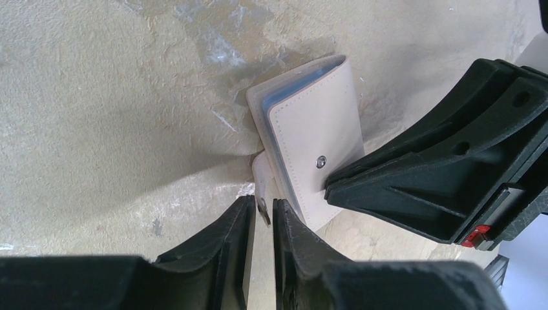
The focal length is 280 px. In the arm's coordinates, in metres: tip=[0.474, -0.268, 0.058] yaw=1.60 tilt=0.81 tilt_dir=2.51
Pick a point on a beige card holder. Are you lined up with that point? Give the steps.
Beige card holder: pixel (303, 103)
Where the gripper would land if lowered straight down: (230, 181)
Error right in the image ≈ 0.032 m
Error up in the image ≈ 0.051 m
Image right, in the arm's axes = (cos(yaw), sin(yaw)) = (cos(1.60), sin(1.60)) = (-0.029, 1.000)
Image up, in the arm's axes = (-sin(yaw), cos(yaw)) = (-1.000, -0.029)
Move = error right × image right + error up × image up = 0.032 × (-0.029, 1.000) + 0.051 × (-1.000, -0.029) = (-0.052, 0.031) m
Target = tip + move = (0.474, -0.268) + (-0.052, 0.031) = (0.422, -0.237) m
Length of the move = √((-0.052)² + 0.031²) = 0.061 m
Lined up (within 0.02 m)? 0.061 ≥ 0.02, so no
